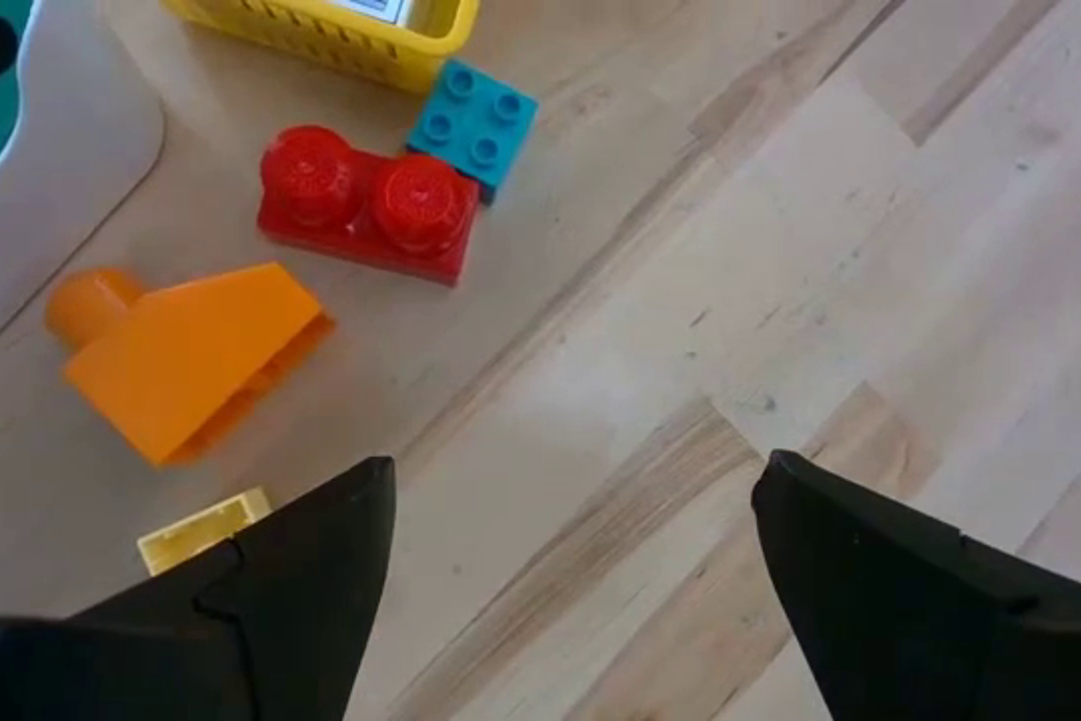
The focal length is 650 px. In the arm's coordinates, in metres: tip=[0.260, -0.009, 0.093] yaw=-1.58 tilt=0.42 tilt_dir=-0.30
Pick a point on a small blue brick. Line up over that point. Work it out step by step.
Small blue brick: at (477, 113)
Where the gripper would land: (506, 440)
Gap right in the picture ≈ -0.011 m
Gap up in the picture ≈ 0.103 m
Picture right, in the arm's axes = (cos(yaw), sin(yaw)) = (cos(-1.58), sin(-1.58)) = (-0.009, -1.000)
Picture up, in the arm's axes = (-sin(yaw), cos(yaw)) = (1.000, -0.009)
Move = gap right × picture right + gap up × picture up = -0.011 × (-0.009, -1.000) + 0.103 × (1.000, -0.009) = (0.103, 0.010) m
Goal = tip + move = (0.260, -0.009) + (0.103, 0.010) = (0.363, 0.001) m
Length of the move = √(0.103² + 0.010²) = 0.103 m
Lined up already (within 0.02 m)? 0.103 ≥ 0.02, so no
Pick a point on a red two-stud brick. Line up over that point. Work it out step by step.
Red two-stud brick: at (371, 209)
Where the gripper would land: (506, 440)
Gap right in the picture ≈ -0.043 m
Gap up in the picture ≈ 0.069 m
Picture right, in the arm's axes = (cos(yaw), sin(yaw)) = (cos(-1.58), sin(-1.58)) = (-0.009, -1.000)
Picture up, in the arm's axes = (-sin(yaw), cos(yaw)) = (1.000, -0.009)
Move = gap right × picture right + gap up × picture up = -0.043 × (-0.009, -1.000) + 0.069 × (1.000, -0.009) = (0.069, 0.042) m
Goal = tip + move = (0.260, -0.009) + (0.069, 0.042) = (0.329, 0.033) m
Length of the move = √(0.069² + 0.042²) = 0.081 m
Lined up already (within 0.02 m)? 0.081 ≥ 0.02, so no
